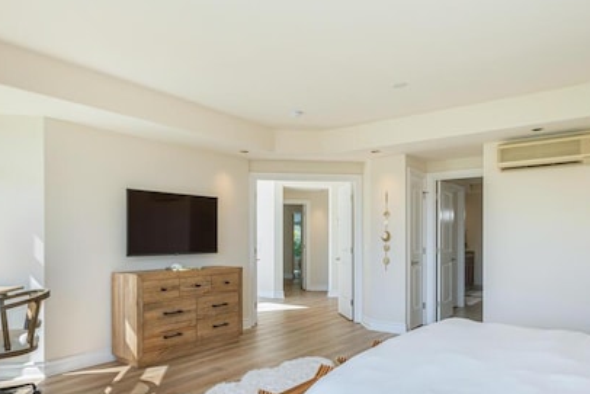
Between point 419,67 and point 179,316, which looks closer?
point 419,67

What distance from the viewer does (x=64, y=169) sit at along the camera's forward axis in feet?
13.8

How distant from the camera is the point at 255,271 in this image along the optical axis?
241 inches

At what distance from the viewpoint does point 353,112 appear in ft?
16.1

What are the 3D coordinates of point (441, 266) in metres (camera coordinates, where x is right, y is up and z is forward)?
(2.17, -1.04, 6.28)

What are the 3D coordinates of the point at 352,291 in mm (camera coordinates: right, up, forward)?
(869, -1437, 6406)

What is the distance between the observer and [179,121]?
4493 mm

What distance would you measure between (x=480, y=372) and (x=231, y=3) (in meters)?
2.42

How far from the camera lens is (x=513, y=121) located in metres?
4.33

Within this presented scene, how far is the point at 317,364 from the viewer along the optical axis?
4.12 meters

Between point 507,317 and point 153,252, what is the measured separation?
4033 millimetres

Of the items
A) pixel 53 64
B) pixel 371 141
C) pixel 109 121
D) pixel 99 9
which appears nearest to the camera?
pixel 99 9

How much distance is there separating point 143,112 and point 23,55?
1.02 meters

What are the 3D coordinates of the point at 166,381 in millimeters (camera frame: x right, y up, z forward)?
(-1140, -1643, 3731)

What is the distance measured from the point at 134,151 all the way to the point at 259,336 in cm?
267

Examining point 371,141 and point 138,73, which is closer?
point 138,73

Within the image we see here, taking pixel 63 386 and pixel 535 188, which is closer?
pixel 63 386

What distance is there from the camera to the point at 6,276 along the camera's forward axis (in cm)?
393

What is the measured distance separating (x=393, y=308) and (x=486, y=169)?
7.09 feet

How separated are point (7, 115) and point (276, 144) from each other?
9.36 ft

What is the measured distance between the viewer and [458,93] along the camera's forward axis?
13.9 feet

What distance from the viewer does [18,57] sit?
11.0 ft

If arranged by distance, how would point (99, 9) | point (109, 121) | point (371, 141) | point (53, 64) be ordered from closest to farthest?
point (99, 9)
point (53, 64)
point (109, 121)
point (371, 141)
